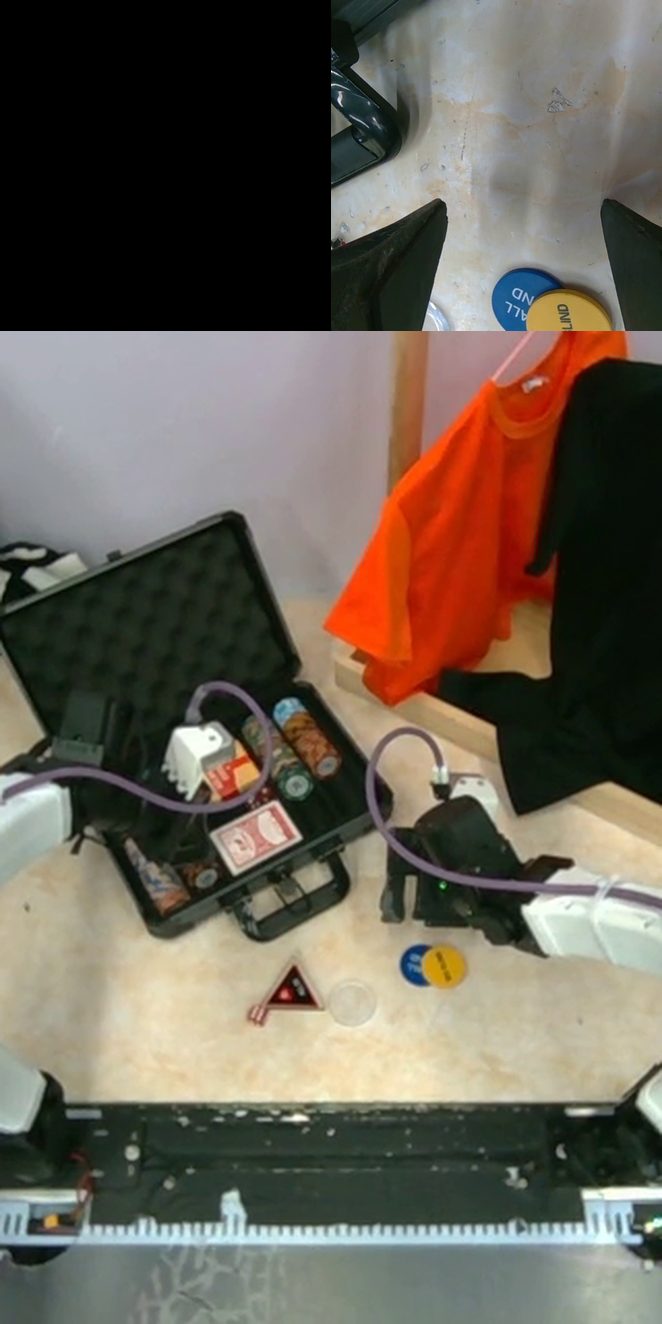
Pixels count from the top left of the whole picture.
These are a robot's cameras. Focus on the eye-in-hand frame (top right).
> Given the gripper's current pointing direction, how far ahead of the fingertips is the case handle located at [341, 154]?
about 0.032 m
